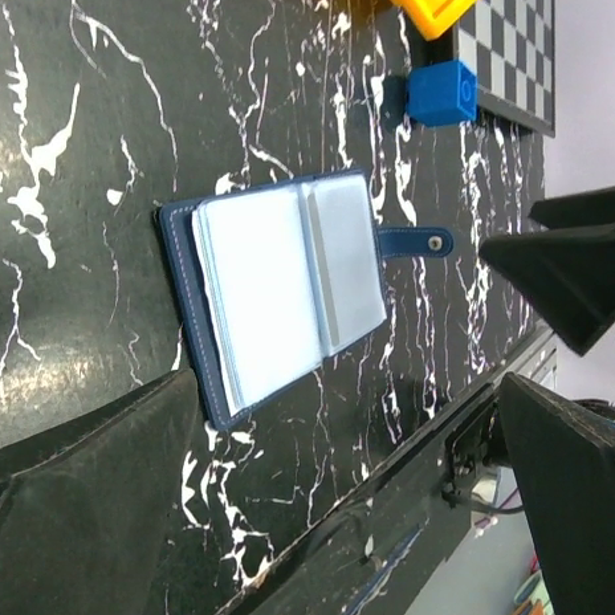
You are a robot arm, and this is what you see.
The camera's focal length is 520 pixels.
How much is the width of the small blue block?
49 mm.

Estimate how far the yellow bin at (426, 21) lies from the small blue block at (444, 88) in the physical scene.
44 mm.

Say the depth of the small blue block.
352 mm.

